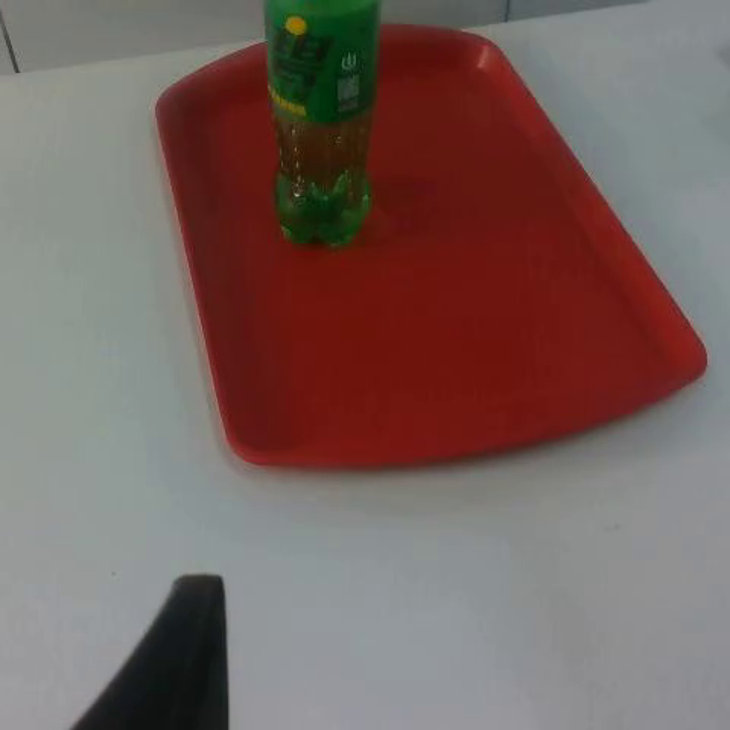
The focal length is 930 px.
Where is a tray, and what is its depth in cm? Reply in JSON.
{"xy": [517, 367], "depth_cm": 50.5}
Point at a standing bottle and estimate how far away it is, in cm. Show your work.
Pixel: (324, 123)
Edges: (277, 123), (370, 123)
Span in the image = 370 - 277 = 93 px
Real span ~ 5.1 cm
Distance from the camera = focal length * real span / span in the image = 930 * 5.1 / 93 = 51.0 cm
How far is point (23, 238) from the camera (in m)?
0.60
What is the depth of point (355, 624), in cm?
41.9
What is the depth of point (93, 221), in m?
0.61
